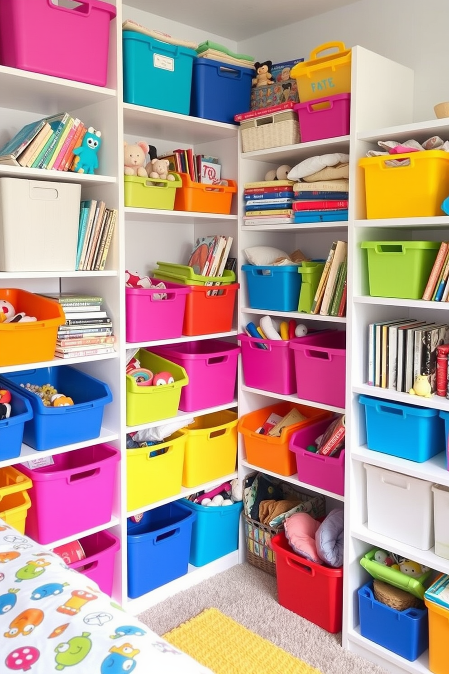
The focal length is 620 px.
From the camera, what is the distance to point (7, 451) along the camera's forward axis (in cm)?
200

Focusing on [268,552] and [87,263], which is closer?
[87,263]

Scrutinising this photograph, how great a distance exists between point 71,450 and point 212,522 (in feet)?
2.31

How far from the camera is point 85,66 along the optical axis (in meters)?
2.05

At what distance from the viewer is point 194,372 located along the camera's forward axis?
2.55 meters

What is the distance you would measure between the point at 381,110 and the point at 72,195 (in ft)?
3.73

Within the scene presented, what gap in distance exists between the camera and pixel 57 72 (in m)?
1.98

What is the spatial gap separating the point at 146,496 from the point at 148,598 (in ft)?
1.37

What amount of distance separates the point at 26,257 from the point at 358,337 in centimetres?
117

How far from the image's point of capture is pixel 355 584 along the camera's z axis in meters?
2.29

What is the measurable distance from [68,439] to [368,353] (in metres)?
1.11

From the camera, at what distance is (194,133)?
8.59 feet

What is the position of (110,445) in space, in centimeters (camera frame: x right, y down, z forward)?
(-43, 41, 236)

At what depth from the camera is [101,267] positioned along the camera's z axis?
222cm

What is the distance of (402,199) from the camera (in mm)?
2020

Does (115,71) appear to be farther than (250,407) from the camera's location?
No

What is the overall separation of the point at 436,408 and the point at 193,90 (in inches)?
61.1

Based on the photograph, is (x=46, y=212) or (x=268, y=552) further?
(x=268, y=552)

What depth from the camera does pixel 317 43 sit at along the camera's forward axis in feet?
8.67

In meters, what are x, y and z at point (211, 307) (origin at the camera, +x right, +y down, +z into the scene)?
(-0.06, -0.12, 2.57)

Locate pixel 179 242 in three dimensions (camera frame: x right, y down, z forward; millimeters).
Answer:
(-212, -442, 2883)
